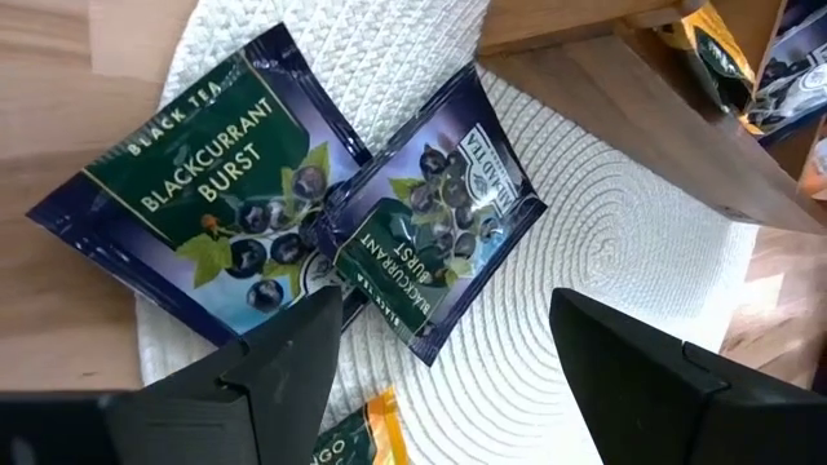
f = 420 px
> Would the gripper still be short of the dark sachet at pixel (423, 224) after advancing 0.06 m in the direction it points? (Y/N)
N
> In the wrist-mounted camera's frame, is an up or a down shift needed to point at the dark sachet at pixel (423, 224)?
Up
